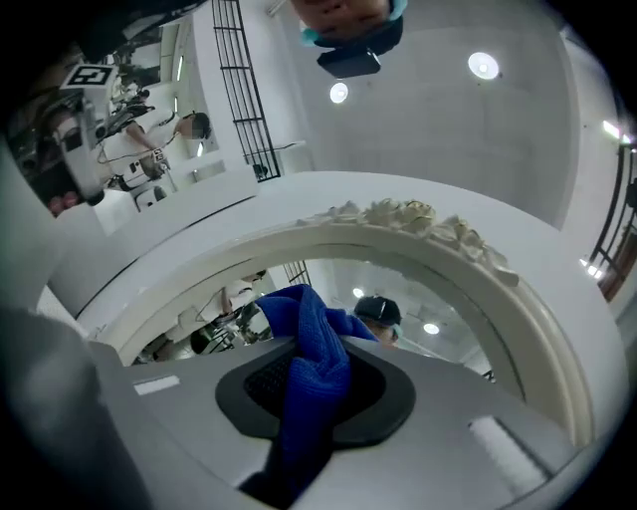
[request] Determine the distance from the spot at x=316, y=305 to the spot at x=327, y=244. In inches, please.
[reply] 5.6
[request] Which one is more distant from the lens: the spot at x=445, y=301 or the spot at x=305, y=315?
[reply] spot at x=445, y=301
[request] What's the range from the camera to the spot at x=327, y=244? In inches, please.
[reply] 9.1
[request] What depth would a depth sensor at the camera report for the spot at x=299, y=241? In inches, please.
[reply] 9.6
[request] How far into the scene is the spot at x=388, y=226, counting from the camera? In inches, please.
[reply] 7.3
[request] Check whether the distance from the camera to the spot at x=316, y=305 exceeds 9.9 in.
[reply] No.
